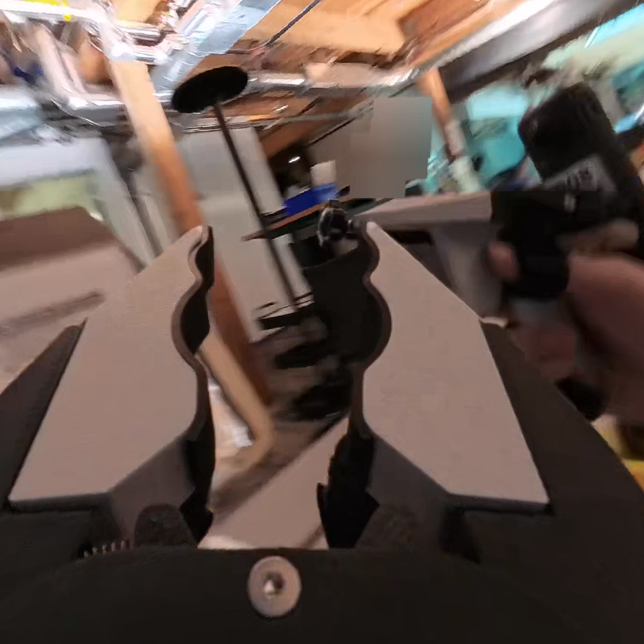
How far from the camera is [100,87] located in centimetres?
321.4

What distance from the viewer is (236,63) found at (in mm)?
4560

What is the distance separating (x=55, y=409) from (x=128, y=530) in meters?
0.023

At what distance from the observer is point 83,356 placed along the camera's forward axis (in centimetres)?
8.4

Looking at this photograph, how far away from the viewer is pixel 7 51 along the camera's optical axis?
115.47 inches

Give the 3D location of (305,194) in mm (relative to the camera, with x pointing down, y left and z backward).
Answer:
(-757, 104, -2592)

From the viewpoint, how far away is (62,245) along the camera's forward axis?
541 millimetres

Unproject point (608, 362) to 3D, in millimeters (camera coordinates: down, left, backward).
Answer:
(18, -143, -247)

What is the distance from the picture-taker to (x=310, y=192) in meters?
2.571

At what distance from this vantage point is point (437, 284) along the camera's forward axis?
4.17 inches

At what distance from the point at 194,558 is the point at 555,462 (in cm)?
5.2

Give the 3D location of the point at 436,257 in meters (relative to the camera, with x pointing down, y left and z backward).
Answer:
(-0.037, -0.060, -0.249)

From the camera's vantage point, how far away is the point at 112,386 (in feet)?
0.259

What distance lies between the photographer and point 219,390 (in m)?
0.553

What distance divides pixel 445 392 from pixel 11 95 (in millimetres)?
3913
